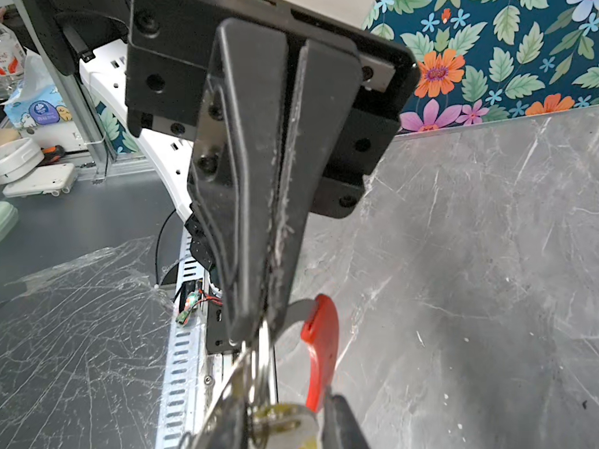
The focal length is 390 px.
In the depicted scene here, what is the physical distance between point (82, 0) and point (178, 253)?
357 mm

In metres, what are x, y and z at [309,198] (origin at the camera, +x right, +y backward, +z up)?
(0.003, -0.099, 0.007)

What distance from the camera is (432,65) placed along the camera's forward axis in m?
0.711

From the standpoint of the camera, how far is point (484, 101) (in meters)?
0.776

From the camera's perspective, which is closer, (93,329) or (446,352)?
(446,352)

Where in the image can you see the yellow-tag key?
[281,431]

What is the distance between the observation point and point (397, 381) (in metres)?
0.441

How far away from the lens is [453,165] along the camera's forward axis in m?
0.658

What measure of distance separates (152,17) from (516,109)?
85.5 cm

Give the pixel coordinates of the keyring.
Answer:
(323, 344)

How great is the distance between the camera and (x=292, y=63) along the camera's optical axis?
116 millimetres

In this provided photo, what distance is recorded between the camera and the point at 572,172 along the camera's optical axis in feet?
2.059

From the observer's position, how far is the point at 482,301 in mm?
495

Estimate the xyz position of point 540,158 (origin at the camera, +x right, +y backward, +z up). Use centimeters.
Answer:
(39.7, -65.4, 10.6)

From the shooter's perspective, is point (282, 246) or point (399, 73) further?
point (399, 73)

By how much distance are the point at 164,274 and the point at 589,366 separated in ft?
1.674

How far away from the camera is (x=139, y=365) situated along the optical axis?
46.4cm

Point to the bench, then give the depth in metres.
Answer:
[545,279], 0.509 metres

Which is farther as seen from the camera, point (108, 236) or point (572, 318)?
point (108, 236)

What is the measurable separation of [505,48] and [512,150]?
0.610ft
